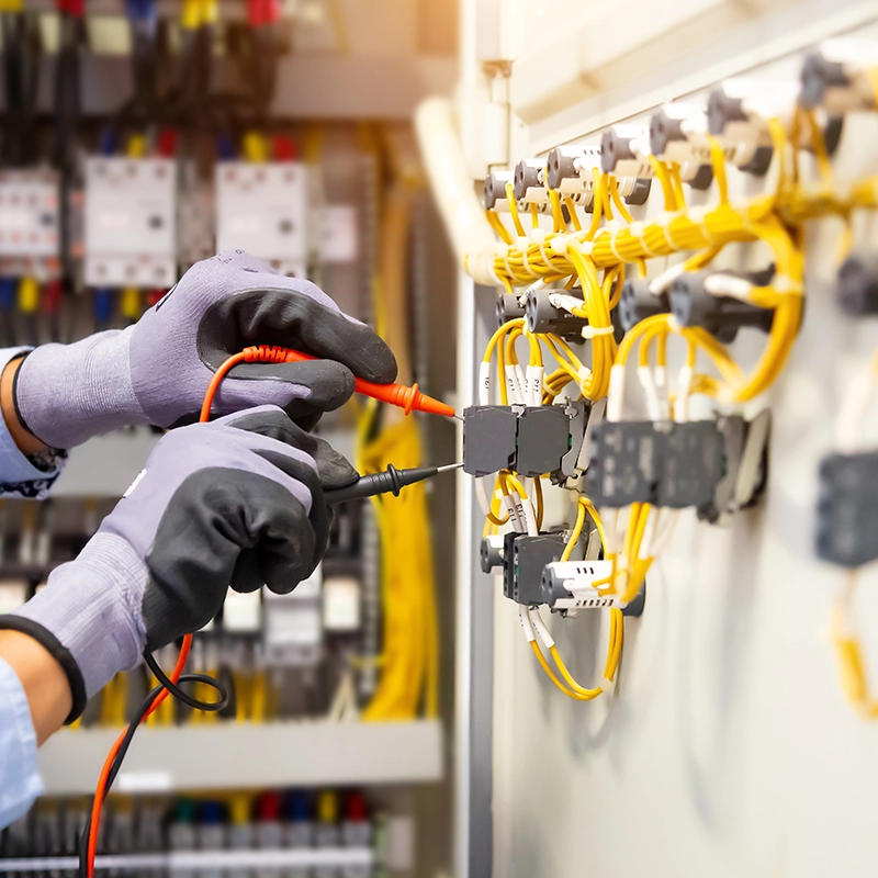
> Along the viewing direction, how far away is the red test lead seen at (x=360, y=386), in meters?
0.753 meters
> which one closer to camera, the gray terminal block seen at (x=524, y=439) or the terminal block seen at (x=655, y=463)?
the terminal block
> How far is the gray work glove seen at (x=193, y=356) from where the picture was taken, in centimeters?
76.8 centimeters
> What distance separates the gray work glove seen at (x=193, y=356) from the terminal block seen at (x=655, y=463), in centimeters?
32.6 centimeters
